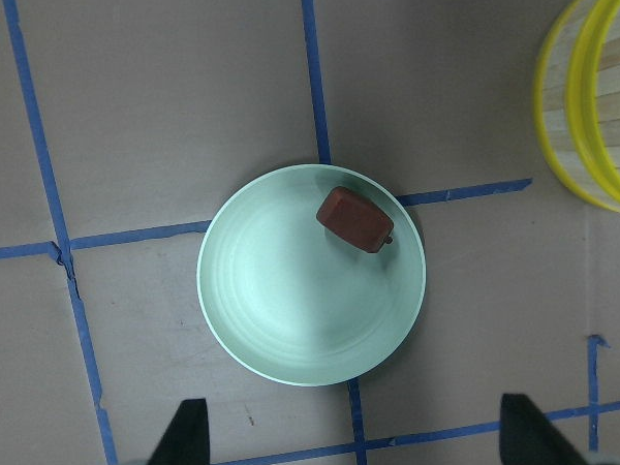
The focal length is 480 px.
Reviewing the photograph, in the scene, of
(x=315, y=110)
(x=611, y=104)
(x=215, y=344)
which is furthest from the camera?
(x=215, y=344)

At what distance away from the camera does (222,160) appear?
1.377 ft

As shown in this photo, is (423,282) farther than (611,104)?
Yes

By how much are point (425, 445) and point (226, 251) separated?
0.28 meters

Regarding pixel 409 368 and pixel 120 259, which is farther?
pixel 409 368

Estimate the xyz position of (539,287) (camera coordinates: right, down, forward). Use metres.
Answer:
(0.220, 0.053, 0.455)

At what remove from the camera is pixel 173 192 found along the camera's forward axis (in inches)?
16.63

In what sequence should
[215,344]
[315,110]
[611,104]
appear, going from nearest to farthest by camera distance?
1. [611,104]
2. [315,110]
3. [215,344]

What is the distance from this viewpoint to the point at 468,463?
483mm

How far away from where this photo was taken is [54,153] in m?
0.41

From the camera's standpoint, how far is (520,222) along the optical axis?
44.3cm

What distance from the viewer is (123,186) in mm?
419

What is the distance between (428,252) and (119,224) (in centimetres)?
28.0

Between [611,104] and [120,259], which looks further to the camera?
[120,259]

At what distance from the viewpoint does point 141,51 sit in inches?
15.79

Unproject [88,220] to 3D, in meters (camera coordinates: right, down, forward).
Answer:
(-0.195, -0.010, 0.422)

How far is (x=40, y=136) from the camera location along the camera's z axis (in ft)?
1.34

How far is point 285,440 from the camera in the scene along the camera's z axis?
1.537 ft

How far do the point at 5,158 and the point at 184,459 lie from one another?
1.267 feet

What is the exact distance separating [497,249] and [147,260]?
322mm

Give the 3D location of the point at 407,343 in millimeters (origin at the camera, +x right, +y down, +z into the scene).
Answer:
(94, 107, 458)

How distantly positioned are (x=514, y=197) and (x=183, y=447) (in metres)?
0.40

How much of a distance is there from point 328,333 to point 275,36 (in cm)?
26.6
